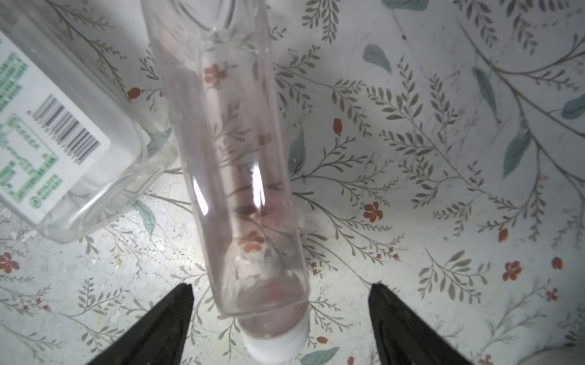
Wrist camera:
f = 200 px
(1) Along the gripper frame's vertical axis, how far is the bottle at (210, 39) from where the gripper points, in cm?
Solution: Up by 10 cm.
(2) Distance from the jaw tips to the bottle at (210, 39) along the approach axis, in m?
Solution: 0.08 m.
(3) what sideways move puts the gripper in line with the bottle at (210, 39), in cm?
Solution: Left by 5 cm.
